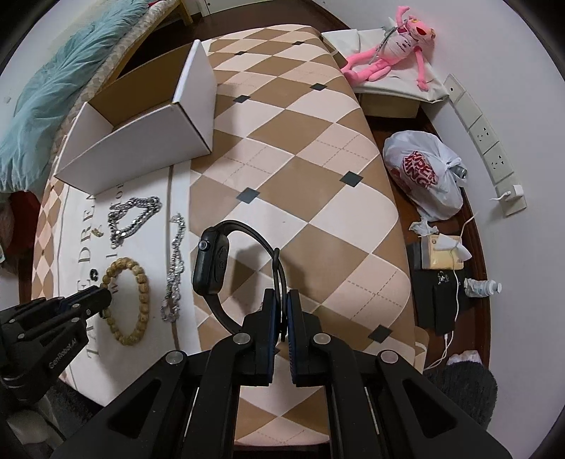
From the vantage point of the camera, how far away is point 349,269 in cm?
15.0

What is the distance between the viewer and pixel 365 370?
0.07 meters

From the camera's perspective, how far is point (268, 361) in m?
0.07

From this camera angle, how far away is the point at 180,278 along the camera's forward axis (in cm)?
16.3

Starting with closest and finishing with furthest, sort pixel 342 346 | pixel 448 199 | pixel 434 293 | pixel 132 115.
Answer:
pixel 342 346
pixel 132 115
pixel 448 199
pixel 434 293

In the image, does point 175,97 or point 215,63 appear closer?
point 175,97

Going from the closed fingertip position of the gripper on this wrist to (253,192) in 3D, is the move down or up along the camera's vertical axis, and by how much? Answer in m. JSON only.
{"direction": "up", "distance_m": 0.075}

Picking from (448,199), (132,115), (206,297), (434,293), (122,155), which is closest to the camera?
(206,297)

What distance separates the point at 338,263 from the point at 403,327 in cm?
7.2

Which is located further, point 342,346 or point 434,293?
point 434,293

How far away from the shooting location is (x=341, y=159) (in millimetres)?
169

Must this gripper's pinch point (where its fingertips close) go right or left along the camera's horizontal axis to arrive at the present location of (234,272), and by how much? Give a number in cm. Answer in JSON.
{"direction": "left", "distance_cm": 3.6}

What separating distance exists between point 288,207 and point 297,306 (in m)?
0.08

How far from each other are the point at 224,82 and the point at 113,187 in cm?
18.3

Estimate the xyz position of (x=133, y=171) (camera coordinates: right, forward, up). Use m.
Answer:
(-0.152, 0.180, 0.071)

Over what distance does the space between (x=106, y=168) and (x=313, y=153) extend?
20.4 cm

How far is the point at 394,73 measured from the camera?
49.4 cm

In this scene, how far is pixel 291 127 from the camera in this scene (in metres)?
0.18

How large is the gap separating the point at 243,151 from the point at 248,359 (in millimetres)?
166

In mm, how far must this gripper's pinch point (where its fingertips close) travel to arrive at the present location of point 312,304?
30

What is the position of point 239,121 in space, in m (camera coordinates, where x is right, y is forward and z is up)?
(-0.040, 0.190, 0.117)

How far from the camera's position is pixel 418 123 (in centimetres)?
60.1

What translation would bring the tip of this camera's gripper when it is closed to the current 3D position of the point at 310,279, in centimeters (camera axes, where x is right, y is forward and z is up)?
(2.0, 2.3, 0.9)

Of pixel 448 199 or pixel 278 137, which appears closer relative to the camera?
pixel 278 137

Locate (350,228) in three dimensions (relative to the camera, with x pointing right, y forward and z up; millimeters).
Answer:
(52, 156, 8)

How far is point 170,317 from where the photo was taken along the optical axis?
157mm

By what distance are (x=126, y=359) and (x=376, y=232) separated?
0.842 feet
